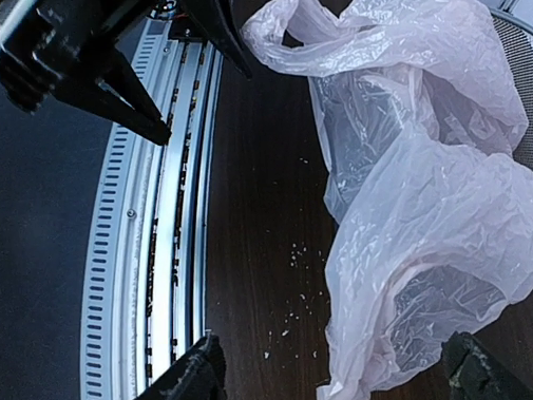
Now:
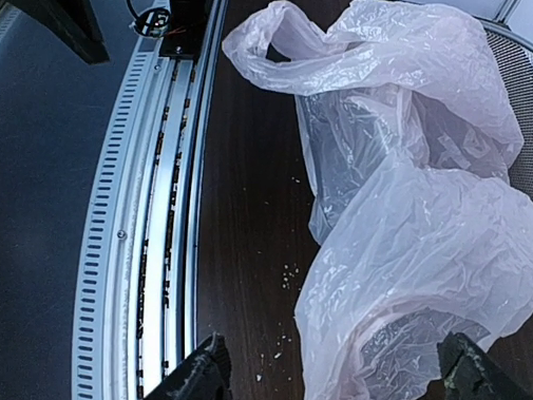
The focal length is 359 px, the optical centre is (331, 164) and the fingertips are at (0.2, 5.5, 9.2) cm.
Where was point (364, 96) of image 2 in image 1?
[377, 75]
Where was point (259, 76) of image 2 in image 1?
[276, 61]
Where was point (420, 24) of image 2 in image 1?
[429, 8]
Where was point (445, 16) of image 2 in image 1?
[453, 0]
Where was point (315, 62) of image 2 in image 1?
[328, 45]
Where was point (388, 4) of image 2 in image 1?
out of view
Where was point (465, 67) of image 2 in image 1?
[473, 48]
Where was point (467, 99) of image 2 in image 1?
[474, 79]
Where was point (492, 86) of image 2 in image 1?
[498, 67]
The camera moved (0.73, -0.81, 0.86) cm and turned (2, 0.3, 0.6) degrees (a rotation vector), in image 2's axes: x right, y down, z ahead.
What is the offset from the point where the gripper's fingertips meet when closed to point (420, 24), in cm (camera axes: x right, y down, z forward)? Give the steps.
Match in image 1: (429, 8)
Lens distortion: too large to triangulate
Estimated depth ~ 22.2 cm
Right of the camera ~ 6.0 cm
Down from the camera ~ -9.3 cm
From the fingertips = (right, down, depth) - fingertips = (6.0, -9.3, 22.2) - (0.2, 5.5, 9.2) = (5.8, -14.8, 13.0) cm
Is that point where the fingertips would close? no
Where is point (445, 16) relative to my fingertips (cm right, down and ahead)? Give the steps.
Match in image 1: (453, 0)
Lens distortion: too large to triangulate
Estimated depth ~ 23.1 cm
Right of the camera ~ 8.2 cm
Down from the camera ~ -10.5 cm
From the fingertips = (right, down, depth) - fingertips = (8.2, -10.5, 23.1) - (0.2, 5.5, 9.2) = (8.0, -16.0, 13.9) cm
Is that point where the fingertips would close? no
